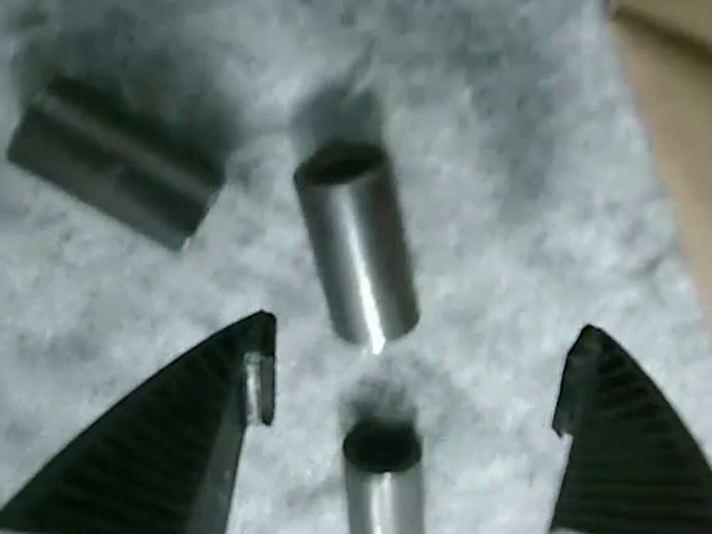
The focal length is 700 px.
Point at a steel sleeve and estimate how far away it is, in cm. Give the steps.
Pixel: (357, 236)
Edges: (335, 143), (385, 343)
Apparent size = sqrt((385 - 335)**2 + (343 - 143)**2) = 206 px
True size ~ 3.8 cm
Distance from the camera = focal length * true size / apparent size = 700 * 3.8 / 206 = 12.9 cm
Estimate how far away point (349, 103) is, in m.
0.128
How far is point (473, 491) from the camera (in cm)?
16.3
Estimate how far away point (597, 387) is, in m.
0.109
